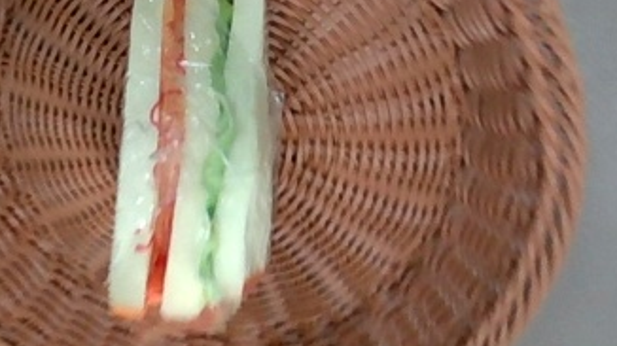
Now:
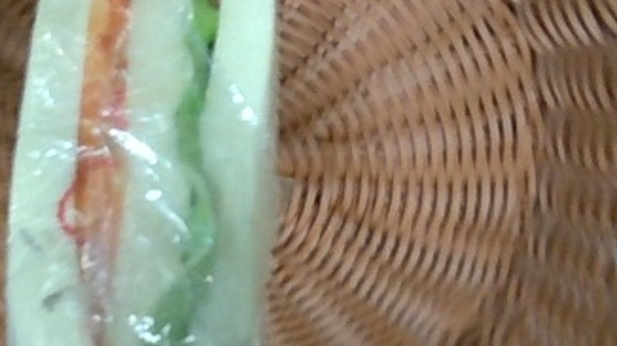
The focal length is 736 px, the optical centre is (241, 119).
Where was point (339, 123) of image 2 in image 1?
[309, 99]
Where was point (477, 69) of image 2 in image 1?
[414, 58]
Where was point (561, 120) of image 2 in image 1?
[477, 97]
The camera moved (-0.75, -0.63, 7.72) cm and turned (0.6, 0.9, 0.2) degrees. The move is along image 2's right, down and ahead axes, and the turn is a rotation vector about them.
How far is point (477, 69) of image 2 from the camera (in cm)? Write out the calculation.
Match in image 1: (414, 58)
Lens distortion: small
With the camera's turn undone = (414, 58) rotated by (-0.6, -0.9, -0.2) degrees = (402, 65)
Shift in x = 402 - 477 = -75 px
Pixels from centre = 402 - 241 = 161 px
Depth = (focal length * move right - pixels from centre * move ahead) / shift = (736 * (-0.75) - 161 * 7.72) / (-75) = (-552 - 1242.92) / (-75) = -1794.92 / (-75) = 23.9 cm
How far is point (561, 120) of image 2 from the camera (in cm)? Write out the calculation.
Match in image 1: (477, 97)
Lens distortion: small
With the camera's turn undone = (477, 97) rotated by (-0.6, -0.9, -0.2) degrees = (464, 104)
Shift in x = 464 - 561 = -97 px
Pixels from centre = 464 - 241 = 223 px
Depth = (focal length * move right - pixels from centre * move ahead) / shift = (736 * (-0.75) - 223 * 7.72) / (-97) = (-552 - 1721.56) / (-97) = -2273.56 / (-97) = 23.4 cm
